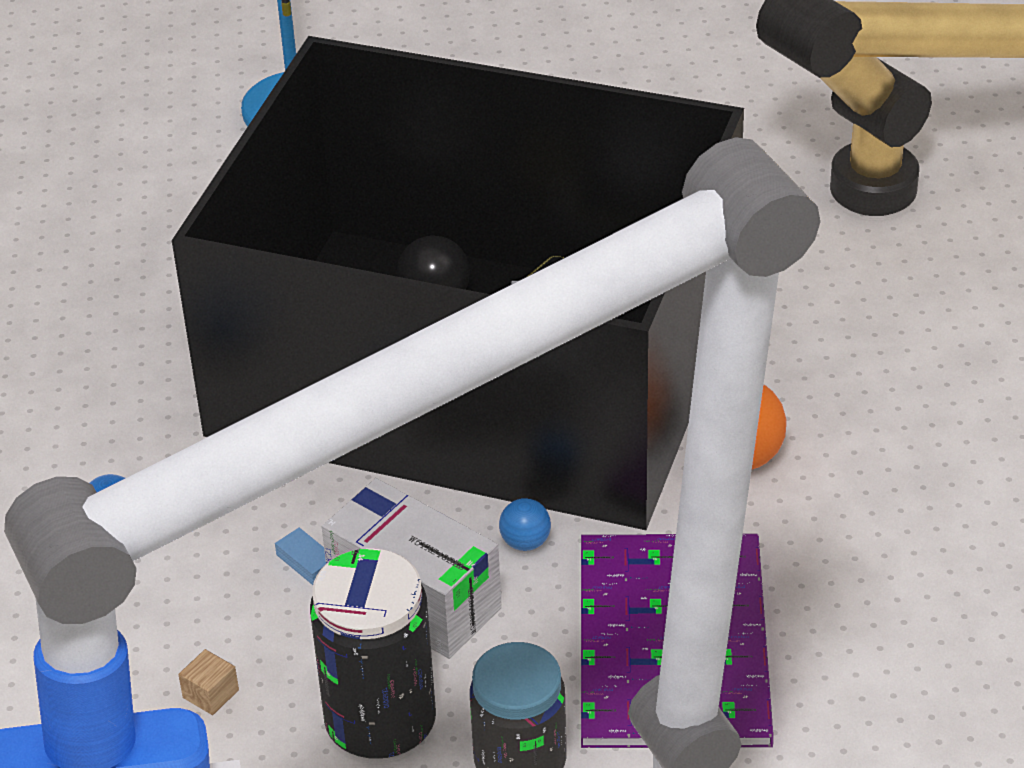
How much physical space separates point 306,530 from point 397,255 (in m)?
0.359

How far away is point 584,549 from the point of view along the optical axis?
198.5 centimetres

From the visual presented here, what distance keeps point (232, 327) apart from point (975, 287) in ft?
2.272

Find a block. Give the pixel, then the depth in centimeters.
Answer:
(301, 554), 198.8 centimeters

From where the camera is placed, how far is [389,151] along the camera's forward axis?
87.58 inches

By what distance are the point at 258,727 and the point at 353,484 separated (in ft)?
0.884

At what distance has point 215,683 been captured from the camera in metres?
1.868

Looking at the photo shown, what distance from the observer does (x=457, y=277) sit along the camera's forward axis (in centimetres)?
218.9

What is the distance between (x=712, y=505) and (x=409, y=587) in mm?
373

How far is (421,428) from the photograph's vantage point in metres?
2.020

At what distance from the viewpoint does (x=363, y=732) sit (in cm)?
182.1

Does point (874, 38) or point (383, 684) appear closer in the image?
point (383, 684)

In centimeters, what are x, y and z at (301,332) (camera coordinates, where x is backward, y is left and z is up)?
(-199.0, 17.2, 4.2)

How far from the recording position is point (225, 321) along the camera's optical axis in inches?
79.13

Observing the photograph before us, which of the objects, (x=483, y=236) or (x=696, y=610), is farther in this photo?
(x=483, y=236)

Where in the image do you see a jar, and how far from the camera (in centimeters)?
(518,708), 175.4 centimeters

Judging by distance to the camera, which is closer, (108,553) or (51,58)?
(108,553)

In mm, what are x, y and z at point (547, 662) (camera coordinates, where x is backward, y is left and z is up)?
(-1783, -26, -204)

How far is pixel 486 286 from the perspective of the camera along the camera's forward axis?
2.247m
